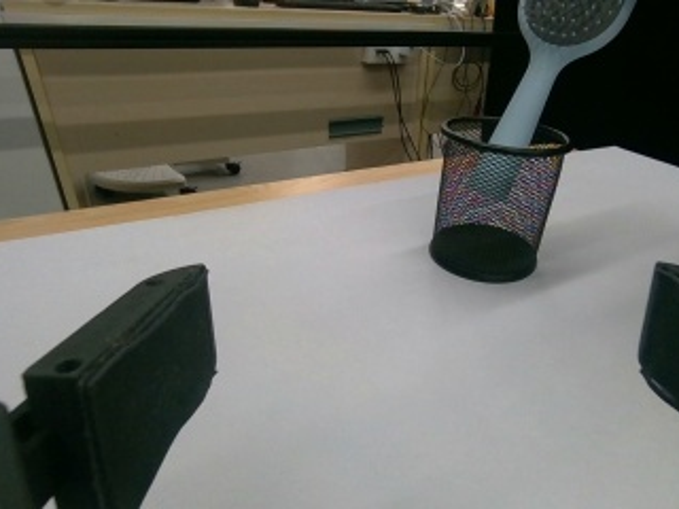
**Which is the far one, the brush handle near [531, 96] or pixel [312, 416]?**
the brush handle near [531, 96]

**depth from camera for pixel [618, 115]
Answer in inches.**
41.4 inches

**How far off is pixel [221, 418] from whoever took this picture? Answer in inches.**
8.6 inches

**I'd like to know the distance between pixel [312, 416] and the cup near [497, 200]. Answer in inches.**
7.0 inches

**Next, the distance between the brush handle near [531, 96] and pixel [221, 418]. Answer in inches.**
11.0 inches

